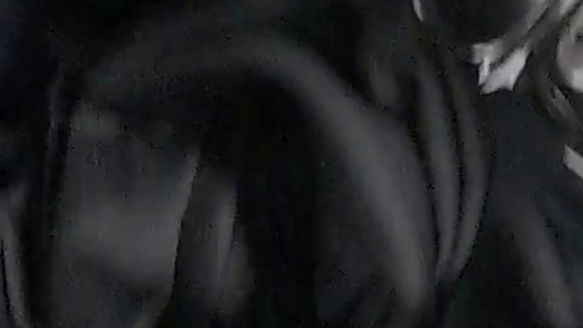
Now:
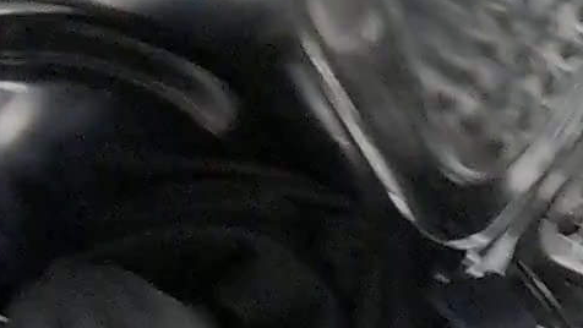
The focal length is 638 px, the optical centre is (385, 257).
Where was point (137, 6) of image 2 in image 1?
out of view
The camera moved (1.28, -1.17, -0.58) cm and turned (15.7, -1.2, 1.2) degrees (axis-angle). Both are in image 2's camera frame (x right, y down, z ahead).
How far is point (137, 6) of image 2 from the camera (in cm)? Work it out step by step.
Same point in image 1: out of view, so can't triangulate
Estimated depth ≈ 23.3 cm
